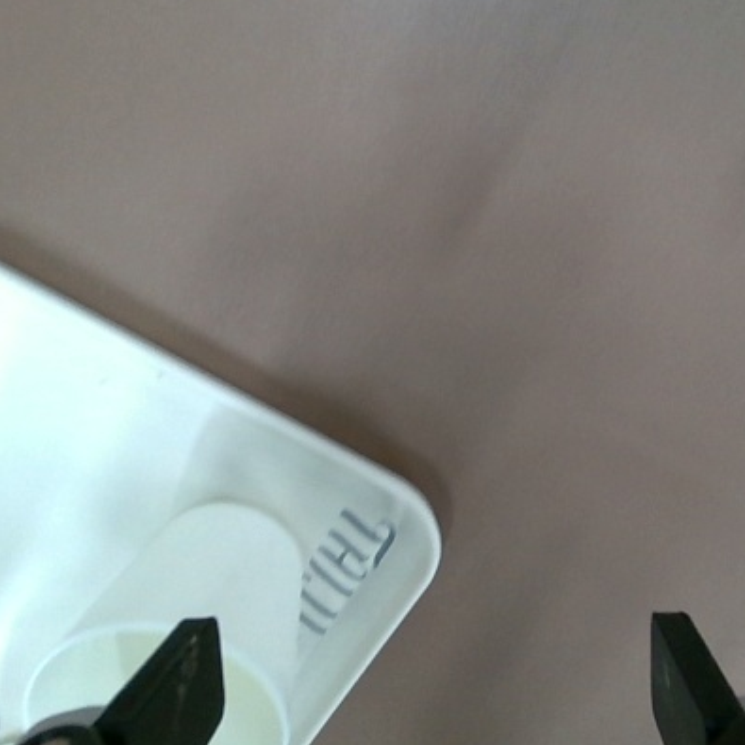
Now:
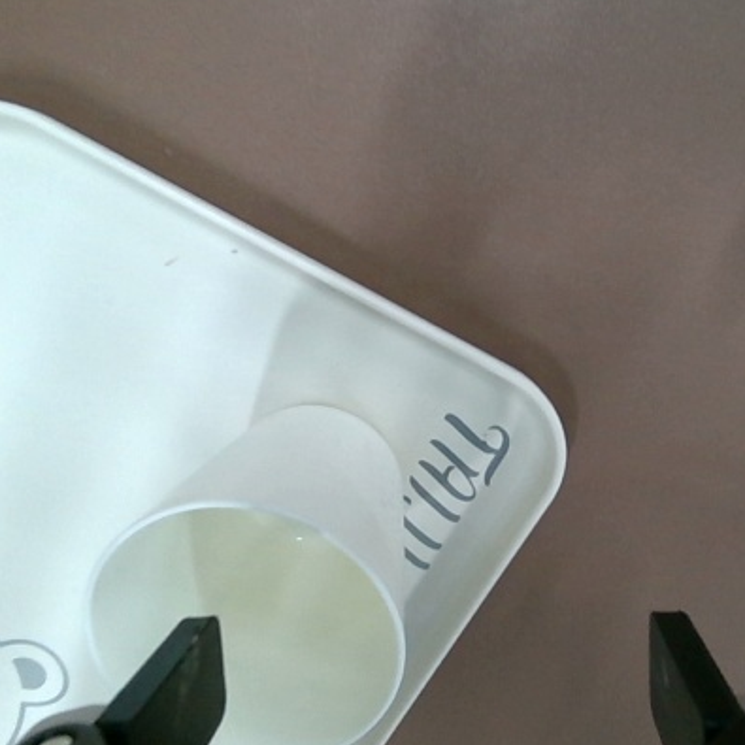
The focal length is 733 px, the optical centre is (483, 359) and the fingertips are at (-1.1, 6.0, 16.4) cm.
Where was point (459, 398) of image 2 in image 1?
[353, 499]
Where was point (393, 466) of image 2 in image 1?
[294, 555]
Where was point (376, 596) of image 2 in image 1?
[260, 686]
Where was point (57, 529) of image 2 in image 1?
out of view
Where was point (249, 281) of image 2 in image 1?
[171, 401]
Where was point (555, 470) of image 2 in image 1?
[432, 558]
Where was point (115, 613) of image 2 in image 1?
[48, 702]
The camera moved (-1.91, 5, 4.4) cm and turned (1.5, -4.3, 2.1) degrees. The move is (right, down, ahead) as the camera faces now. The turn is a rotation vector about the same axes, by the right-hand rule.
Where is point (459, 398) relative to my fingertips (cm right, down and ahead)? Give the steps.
Same point in image 1: (353, 499)
Lens distortion: small
Without the rotation = (353, 499) rotated by (-1.5, 4.3, -2.1) degrees = (414, 521)
Parallax in y = 521 − 398 = 123 px
Pixels from centre = 521 − 359 = 162 px
Depth = (focal length × move down − pixels from centre × move ahead) ÷ parallax = (733 × 5 − 162 × 4.4) ÷ 123 = (3665 − 712.8) ÷ 123 = 2952.2 ÷ 123 = 24.0 cm
Right of the camera = (x − centre x) × depth ÷ focal length = (459 − 483) × 24.0 ÷ 733 = -0.8 cm
Down from the camera = (y − centre y) × depth ÷ focal length = (398 − 359) × 24.0 ÷ 733 = 1.3 cm
Offset = (right, down, depth) − fingertips = (-0.8, 1.3, 24.0) − (-1.1, 6.0, 16.4) = (0.3, -4.7, 7.6) cm
Between the fingers? no
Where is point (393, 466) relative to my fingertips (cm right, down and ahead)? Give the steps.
Same point in image 1: (294, 555)
Lens distortion: small
Without the rotation = (294, 555) rotated by (-1.5, 4.3, -2.1) degrees = (358, 578)
Parallax in y = 578 − 466 = 112 px
Pixels from centre = 578 − 359 = 219 px
Depth = (focal length × move down − pixels from centre × move ahead) ÷ parallax = (733 × 5 − 219 × 4.4) ÷ 112 = (3665 − 963.6) ÷ 112 = 2701.4 ÷ 112 = 24.1 cm
Right of the camera = (x − centre x) × depth ÷ focal length = (393 − 483) × 24.1 ÷ 733 = -3.0 cm
Down from the camera = (y − centre y) × depth ÷ focal length = (466 − 359) × 24.1 ÷ 733 = 3.5 cm
Offset = (right, down, depth) − fingertips = (-3.0, 3.5, 24.1) − (-1.1, 6.0, 16.4) = (-1.9, -2.5, 7.7) cm
Between the fingers? no
